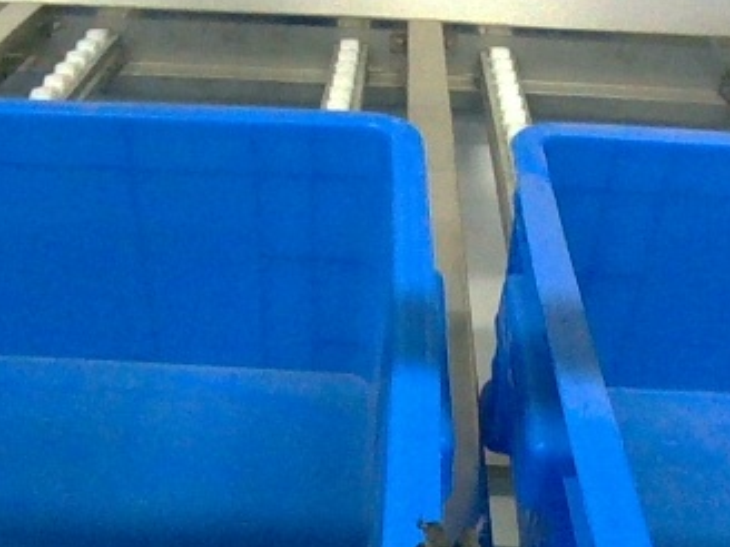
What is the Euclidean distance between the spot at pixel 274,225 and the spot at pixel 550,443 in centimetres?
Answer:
23.0 centimeters
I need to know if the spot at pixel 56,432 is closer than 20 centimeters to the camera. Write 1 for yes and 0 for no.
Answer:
0
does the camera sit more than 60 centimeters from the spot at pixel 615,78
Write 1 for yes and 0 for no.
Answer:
1
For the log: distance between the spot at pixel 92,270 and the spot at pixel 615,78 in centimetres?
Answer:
73.4 centimeters
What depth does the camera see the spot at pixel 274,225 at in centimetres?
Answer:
46.7 centimeters
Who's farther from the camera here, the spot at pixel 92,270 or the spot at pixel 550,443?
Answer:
the spot at pixel 92,270
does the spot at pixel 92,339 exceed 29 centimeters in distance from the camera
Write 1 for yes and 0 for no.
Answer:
1
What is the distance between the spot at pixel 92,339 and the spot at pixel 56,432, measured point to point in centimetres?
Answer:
6.0 centimeters
